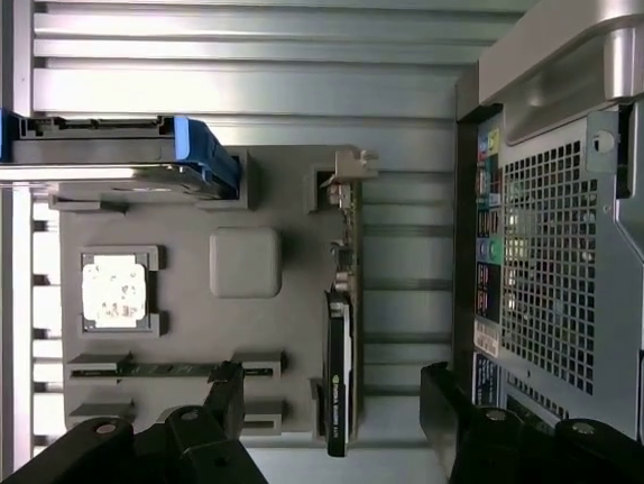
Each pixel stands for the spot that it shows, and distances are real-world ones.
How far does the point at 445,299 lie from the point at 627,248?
170 mm

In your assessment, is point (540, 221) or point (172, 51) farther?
point (172, 51)

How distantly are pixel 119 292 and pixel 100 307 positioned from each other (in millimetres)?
17

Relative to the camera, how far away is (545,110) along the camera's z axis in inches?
9.35

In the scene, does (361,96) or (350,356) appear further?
(361,96)

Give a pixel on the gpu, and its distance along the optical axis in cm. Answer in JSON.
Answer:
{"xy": [339, 347], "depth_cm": 24.8}

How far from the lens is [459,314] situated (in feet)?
1.039

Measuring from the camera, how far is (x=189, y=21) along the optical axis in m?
0.322

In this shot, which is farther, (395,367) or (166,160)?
(395,367)

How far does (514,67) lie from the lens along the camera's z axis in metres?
0.231

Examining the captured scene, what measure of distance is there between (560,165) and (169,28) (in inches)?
11.00

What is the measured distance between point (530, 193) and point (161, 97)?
0.259 meters

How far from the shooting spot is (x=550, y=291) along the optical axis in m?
0.224

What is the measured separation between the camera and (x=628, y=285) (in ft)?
0.556

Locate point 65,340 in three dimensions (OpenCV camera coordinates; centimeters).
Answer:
(-18.7, 7.2, 31.3)

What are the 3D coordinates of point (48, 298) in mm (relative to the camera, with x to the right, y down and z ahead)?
(-205, 42, 322)

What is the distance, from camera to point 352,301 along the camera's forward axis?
251mm

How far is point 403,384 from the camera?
33.6cm
